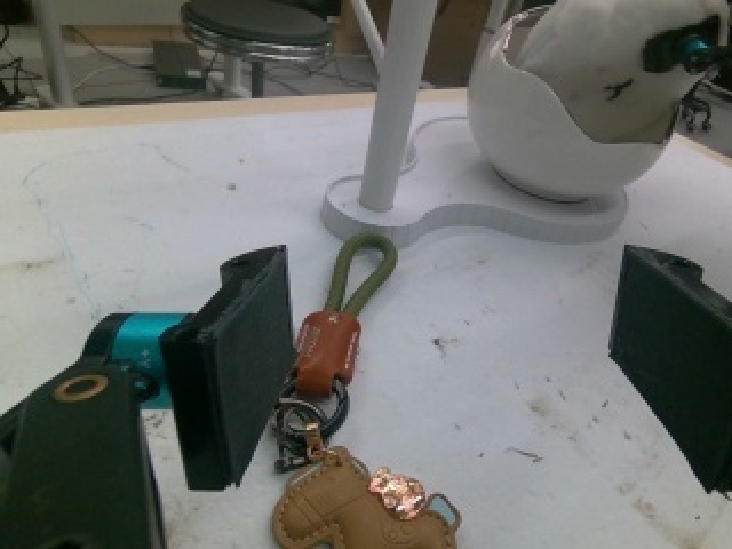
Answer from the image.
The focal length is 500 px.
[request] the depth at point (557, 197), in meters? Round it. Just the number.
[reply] 0.32
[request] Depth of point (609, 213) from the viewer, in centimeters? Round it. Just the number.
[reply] 34
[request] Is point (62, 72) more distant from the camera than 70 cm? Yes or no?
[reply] Yes.
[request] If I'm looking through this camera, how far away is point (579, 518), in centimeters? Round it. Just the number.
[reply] 17
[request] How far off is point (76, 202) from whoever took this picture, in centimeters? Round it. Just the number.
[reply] 26
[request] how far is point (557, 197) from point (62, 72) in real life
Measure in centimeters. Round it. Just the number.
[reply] 173
